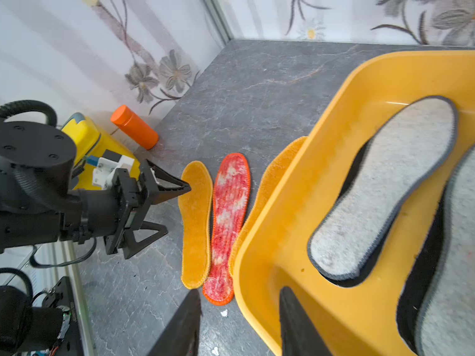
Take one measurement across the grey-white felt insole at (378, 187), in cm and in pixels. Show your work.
Real size ~ 25.6 cm
Opposite edges: (318, 269), (446, 98)
Size in pixels = sqrt((446 - 318)**2 + (269 - 98)**2) = 214 px
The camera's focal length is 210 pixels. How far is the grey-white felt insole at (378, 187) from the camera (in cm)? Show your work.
Distance = focal length * real size / size in pixels = 210 * 25.6 / 214 = 25.1 cm
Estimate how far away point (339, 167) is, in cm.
30.0
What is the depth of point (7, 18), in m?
0.423
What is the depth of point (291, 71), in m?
0.467
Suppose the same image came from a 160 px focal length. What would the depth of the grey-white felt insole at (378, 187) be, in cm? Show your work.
Distance = focal length * real size / size in pixels = 160 * 25.6 / 214 = 19.1 cm
